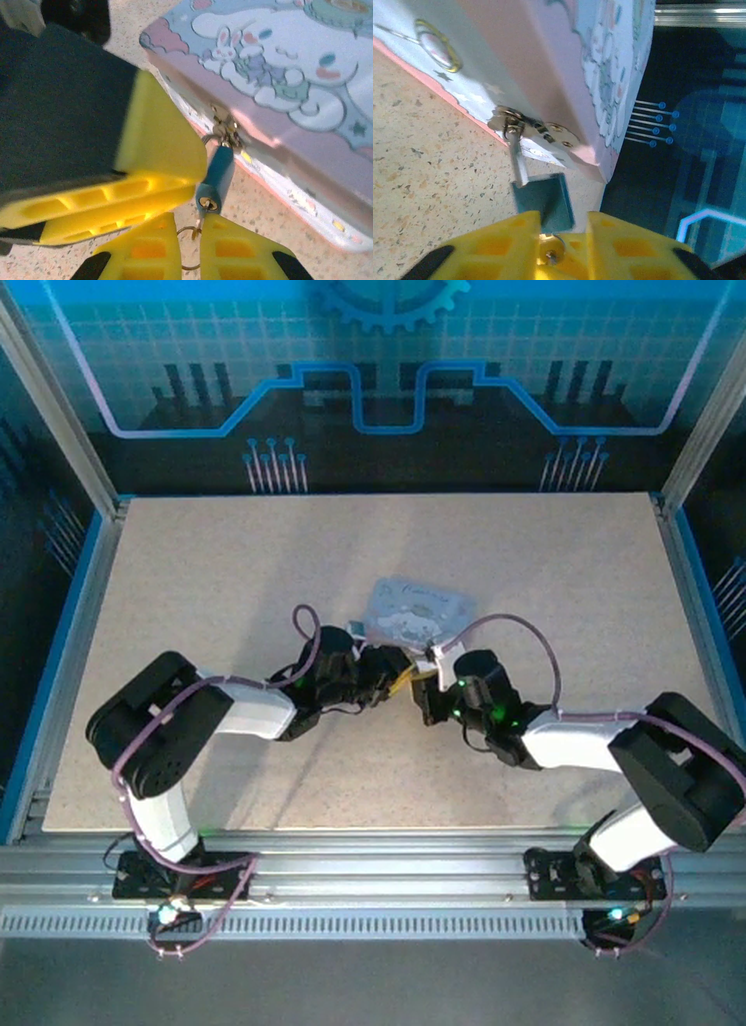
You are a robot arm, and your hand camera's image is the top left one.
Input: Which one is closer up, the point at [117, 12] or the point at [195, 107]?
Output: point at [195, 107]
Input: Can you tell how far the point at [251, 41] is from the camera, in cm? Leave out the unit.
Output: 11.6
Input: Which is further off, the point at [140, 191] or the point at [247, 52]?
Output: point at [247, 52]
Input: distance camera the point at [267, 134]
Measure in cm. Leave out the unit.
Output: 9.1
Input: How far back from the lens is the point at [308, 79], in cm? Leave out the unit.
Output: 9.6
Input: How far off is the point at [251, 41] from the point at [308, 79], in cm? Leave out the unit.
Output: 3.7
